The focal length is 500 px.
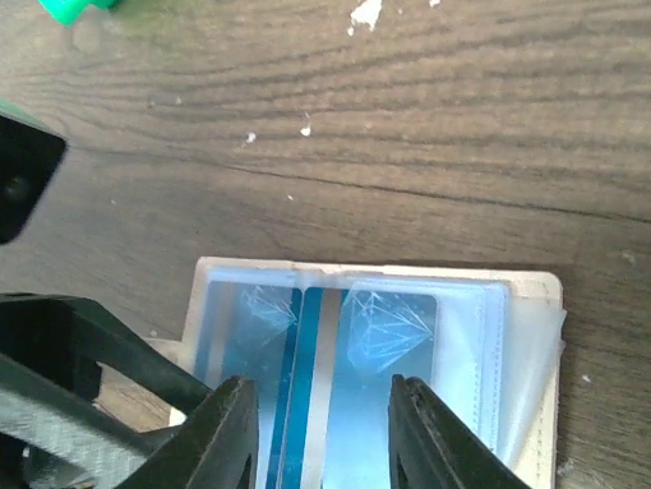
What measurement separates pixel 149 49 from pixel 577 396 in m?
0.296

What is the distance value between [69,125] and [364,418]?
0.299 meters

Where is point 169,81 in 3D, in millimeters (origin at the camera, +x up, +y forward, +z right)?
(96, 288, -92)

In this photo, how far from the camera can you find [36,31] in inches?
16.42

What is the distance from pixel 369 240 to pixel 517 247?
54 mm

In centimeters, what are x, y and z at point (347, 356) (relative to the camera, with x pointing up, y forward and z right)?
(-3.9, 17.7, 0.8)

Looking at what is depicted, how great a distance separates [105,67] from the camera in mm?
334

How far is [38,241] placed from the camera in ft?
1.103

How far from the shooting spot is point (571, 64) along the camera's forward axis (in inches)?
6.32

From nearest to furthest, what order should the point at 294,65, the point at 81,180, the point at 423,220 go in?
1. the point at 423,220
2. the point at 294,65
3. the point at 81,180

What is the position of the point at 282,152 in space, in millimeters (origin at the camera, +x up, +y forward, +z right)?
(42, 225, -19)

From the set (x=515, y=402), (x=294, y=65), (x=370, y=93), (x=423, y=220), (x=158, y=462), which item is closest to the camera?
(x=158, y=462)

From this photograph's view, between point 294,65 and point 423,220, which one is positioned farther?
point 294,65

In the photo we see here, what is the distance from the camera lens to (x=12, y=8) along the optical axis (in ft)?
1.514

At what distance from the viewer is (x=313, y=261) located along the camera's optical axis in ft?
0.669

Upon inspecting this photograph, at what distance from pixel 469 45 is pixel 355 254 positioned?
3.50 inches

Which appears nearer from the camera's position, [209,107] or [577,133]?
[577,133]

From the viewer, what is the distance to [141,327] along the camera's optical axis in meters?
0.256

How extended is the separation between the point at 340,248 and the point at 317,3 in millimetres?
121

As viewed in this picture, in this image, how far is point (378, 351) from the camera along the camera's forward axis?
0.557ft

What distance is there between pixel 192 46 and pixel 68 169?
5.06 inches

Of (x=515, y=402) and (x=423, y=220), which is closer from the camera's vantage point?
(x=515, y=402)

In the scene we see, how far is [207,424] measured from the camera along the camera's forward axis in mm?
73
